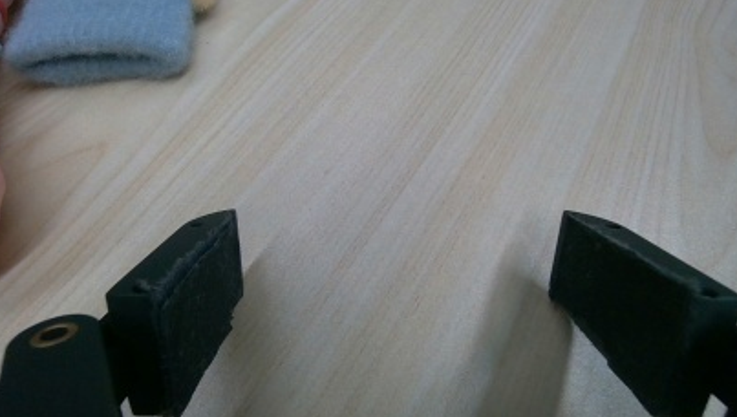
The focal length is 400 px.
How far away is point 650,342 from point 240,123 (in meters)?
0.120

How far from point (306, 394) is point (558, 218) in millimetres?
84

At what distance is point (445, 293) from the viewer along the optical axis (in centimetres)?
10.5

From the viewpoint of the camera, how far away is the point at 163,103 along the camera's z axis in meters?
0.133

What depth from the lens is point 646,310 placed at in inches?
2.67

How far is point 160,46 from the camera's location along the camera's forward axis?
128 millimetres

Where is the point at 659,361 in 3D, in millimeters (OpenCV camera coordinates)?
(48, 25, 66)

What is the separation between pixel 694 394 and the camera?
0.064m

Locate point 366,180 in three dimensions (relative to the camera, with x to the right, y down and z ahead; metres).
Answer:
(-0.001, -0.009, 0.120)

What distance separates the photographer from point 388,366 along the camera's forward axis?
96 millimetres

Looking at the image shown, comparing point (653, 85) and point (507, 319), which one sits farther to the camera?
point (653, 85)

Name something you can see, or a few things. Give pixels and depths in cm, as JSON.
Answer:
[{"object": "blue cuff", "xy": [103, 33], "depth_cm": 12.4}]

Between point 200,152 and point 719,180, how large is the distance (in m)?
0.160

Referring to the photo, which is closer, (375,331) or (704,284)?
(704,284)

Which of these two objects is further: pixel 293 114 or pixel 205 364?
pixel 293 114

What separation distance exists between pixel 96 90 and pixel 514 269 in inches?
5.85

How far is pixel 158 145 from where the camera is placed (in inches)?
4.92

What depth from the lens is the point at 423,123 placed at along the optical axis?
131mm
